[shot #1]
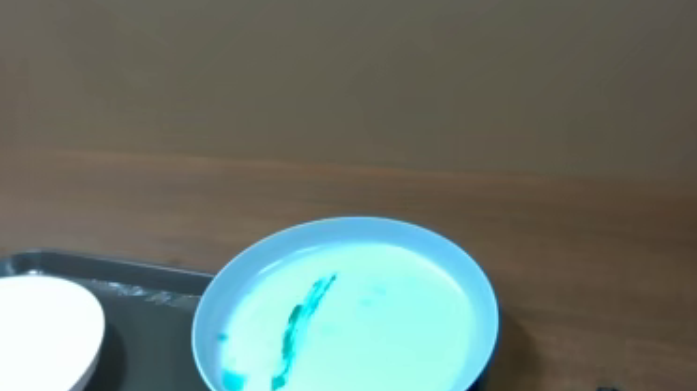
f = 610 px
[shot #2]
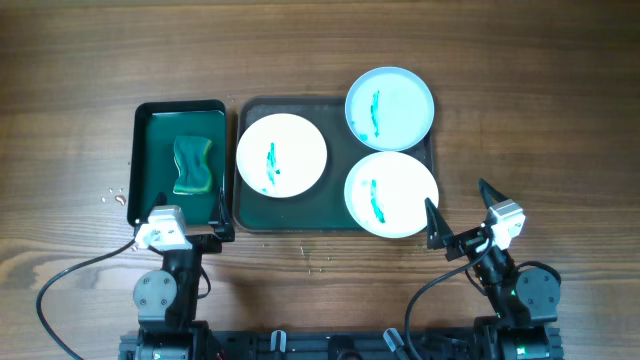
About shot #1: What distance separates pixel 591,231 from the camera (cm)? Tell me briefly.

Roughly 51.3 cm.

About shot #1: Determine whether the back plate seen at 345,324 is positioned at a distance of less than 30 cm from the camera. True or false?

False

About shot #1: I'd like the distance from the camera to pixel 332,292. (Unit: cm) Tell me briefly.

Approximately 40.8 cm.

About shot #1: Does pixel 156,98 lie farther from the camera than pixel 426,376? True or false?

True

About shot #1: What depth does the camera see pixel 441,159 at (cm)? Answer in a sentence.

The depth is 63.3 cm.

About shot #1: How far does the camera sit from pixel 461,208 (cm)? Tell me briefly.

Looks like 55.8 cm.

